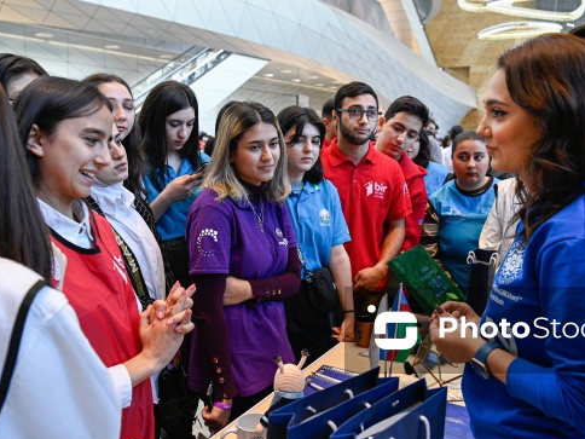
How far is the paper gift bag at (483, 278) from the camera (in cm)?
166.9
